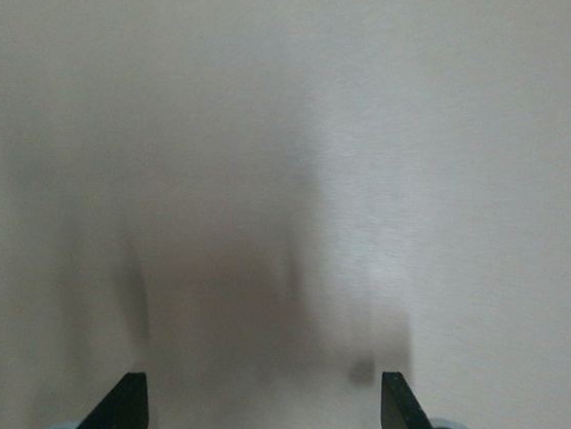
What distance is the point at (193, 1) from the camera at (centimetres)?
15.8

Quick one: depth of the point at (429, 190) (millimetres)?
160

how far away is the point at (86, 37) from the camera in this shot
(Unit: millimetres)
158

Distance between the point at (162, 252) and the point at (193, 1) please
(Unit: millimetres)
100

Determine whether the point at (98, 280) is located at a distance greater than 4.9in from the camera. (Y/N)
Y

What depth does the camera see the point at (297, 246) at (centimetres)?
16.0

